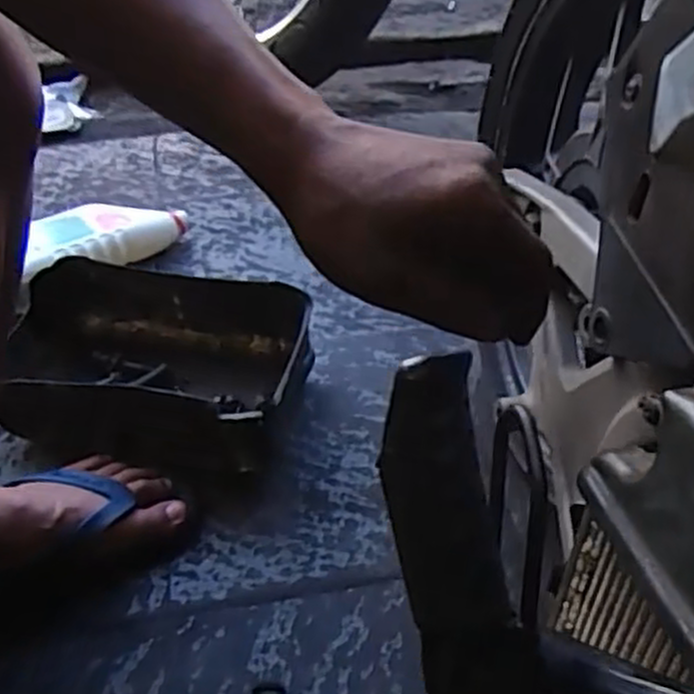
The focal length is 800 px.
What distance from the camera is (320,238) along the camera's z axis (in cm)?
34.8

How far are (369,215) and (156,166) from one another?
0.835m

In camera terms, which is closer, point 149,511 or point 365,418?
point 149,511

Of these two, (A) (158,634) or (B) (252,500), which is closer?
(A) (158,634)

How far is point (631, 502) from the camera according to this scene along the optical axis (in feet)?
0.960

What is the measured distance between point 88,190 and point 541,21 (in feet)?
2.118

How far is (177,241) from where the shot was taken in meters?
0.975

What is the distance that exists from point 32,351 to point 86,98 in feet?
2.169

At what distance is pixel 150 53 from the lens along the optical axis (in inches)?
14.59

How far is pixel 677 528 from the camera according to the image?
0.872 ft

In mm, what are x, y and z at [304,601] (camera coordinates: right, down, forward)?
(-34, 207, 636)

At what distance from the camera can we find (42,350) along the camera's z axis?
821 mm

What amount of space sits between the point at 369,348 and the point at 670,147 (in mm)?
648

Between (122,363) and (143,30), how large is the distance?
489 mm

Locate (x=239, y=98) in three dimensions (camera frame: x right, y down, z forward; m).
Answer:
(-0.046, -0.105, 0.354)

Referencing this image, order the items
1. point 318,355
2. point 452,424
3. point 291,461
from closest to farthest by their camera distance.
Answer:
point 452,424
point 291,461
point 318,355

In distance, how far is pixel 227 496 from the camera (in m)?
0.704

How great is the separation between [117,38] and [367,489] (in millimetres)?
446

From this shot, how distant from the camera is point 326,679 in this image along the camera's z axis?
58.8 cm

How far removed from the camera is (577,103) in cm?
63.7

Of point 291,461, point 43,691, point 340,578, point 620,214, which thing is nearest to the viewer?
point 620,214

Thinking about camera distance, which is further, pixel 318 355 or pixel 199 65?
pixel 318 355

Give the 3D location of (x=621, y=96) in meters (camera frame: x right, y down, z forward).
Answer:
(0.127, -0.115, 0.379)
